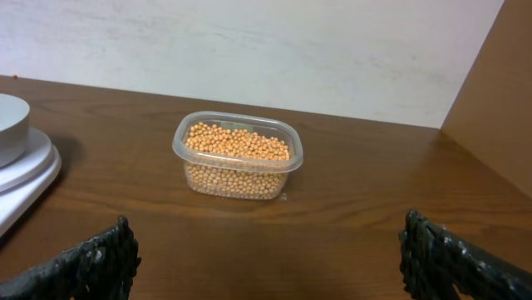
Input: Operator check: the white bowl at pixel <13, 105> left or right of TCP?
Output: Left.
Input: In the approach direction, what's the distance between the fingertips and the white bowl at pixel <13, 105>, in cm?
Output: 22.5 cm.
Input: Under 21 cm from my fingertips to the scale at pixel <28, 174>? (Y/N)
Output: N.
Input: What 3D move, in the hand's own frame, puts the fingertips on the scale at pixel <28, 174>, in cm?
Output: Left: 24.9 cm; down: 7.1 cm; forward: 17.2 cm.
